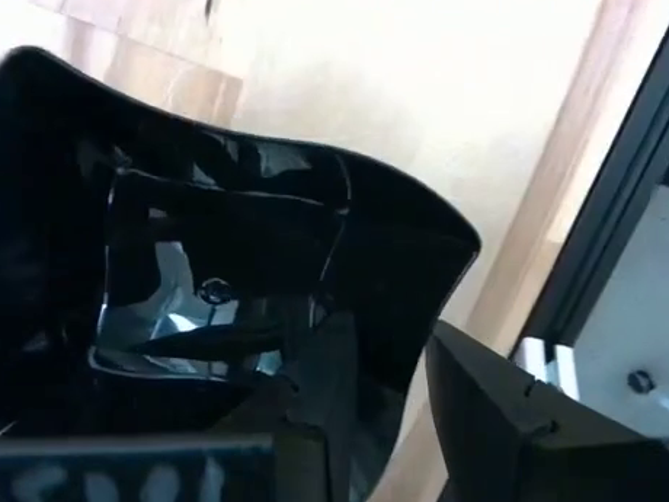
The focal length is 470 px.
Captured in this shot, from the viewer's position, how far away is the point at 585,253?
0.482 ft

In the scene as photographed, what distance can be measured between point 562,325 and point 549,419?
0.336 feet

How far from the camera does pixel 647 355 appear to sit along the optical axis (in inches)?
50.80

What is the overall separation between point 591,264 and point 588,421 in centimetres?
10.2

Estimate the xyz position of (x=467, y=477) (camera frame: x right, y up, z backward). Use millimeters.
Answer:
(22, -38, -78)

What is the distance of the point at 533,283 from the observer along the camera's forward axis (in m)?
0.148

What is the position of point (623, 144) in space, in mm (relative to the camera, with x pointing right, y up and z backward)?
(87, 32, -138)

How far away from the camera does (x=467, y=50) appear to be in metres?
0.125

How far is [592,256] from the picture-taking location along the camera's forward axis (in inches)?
5.81

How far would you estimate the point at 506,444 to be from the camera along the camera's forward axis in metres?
0.062

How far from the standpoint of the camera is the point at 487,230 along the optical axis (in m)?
0.141

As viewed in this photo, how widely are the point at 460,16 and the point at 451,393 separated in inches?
3.79

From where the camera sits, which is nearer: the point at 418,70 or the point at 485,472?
the point at 485,472

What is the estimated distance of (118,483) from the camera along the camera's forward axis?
3.7 cm

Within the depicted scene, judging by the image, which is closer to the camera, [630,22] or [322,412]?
[322,412]

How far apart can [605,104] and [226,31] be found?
0.108 metres

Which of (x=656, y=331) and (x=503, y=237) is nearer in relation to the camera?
(x=503, y=237)
